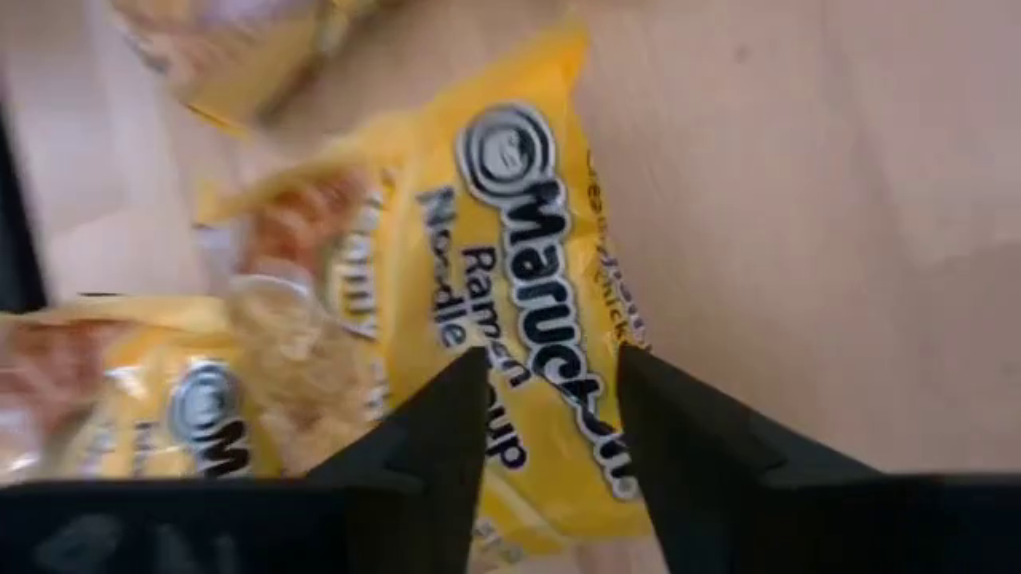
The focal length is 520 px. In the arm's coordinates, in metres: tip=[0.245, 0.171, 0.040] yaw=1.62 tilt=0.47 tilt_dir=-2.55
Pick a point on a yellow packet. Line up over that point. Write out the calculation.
Yellow packet: pixel (511, 273)
Where the gripper would land: (569, 369)
Offset right in the image ≈ -0.013 m
Offset up in the image ≈ 0.022 m
Image right, in the arm's axes = (cos(yaw), sin(yaw)) = (cos(1.62), sin(1.62)) = (-0.049, 0.999)
Image up, in the arm's axes = (-sin(yaw), cos(yaw)) = (-0.999, -0.049)
Move = offset right · image right + offset up · image up = -0.013 · (-0.049, 0.999) + 0.022 · (-0.999, -0.049) = (-0.021, -0.014) m
Goal = tip + move = (0.245, 0.171) + (-0.021, -0.014) = (0.224, 0.157) m
Length of the move = √((-0.021)² + (-0.014)²) = 0.025 m
Lined up to begin with (within 0.02 m)? 0.025 ≥ 0.02, so no
